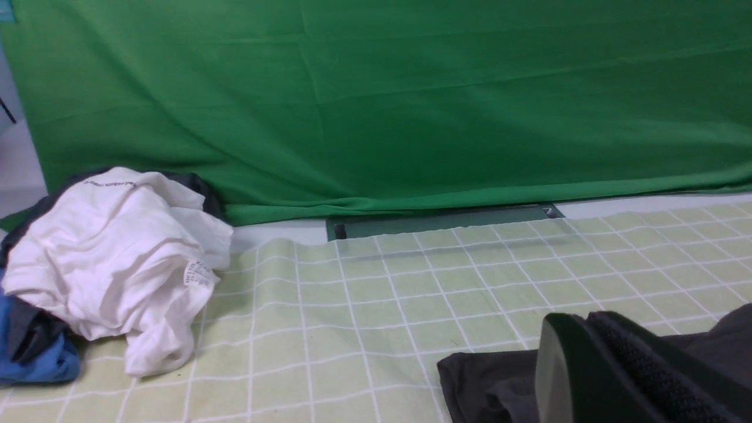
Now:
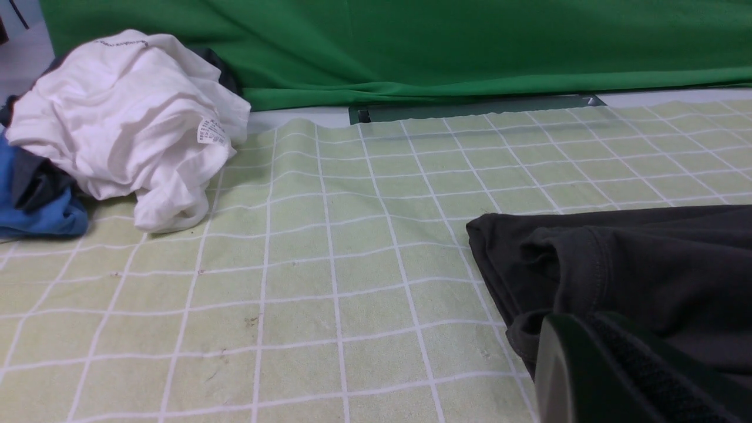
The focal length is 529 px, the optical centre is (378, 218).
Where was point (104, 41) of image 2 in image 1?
[94, 181]
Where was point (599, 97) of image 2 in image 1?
[557, 207]
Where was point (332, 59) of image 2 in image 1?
[311, 179]
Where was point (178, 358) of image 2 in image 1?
out of view
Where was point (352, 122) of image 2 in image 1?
[329, 238]
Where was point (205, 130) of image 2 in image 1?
[192, 273]
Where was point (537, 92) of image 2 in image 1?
[501, 203]
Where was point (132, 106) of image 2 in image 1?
[122, 253]
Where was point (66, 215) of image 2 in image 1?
[59, 363]
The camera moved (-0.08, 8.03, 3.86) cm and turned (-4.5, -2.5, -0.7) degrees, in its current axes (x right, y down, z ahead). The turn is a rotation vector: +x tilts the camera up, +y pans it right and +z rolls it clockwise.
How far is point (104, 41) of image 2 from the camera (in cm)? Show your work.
In image 1: (94, 181)
Lens distortion: small
Corrected for the turn = (94, 181) rotated by (4.5, 2.5, 0.7) degrees = (121, 137)
Shift in y = 137 − 41 = 96 px
Pixels from centre = 137 − 218 = -81 px
Depth = (focal length × move down − pixels from centre × move ahead) ÷ shift = (529 × 8.03 − (-81) × 3.86) ÷ 96 = (4247.87 − (-312.66)) ÷ 96 = 4560.53 ÷ 96 = 47.5 cm
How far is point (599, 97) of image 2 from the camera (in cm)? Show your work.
In image 1: (557, 207)
Lens distortion: small
Corrected for the turn = (557, 207) rotated by (4.5, 2.5, 0.7) degrees = (584, 167)
Shift in y = 167 − 97 = 70 px
Pixels from centre = 167 − 218 = -51 px
Depth = (focal length × move down − pixels from centre × move ahead) ÷ shift = (529 × 8.03 − (-51) × 3.86) ÷ 70 = (4247.87 − (-196.86)) ÷ 70 = 4444.73 ÷ 70 = 63.5 cm
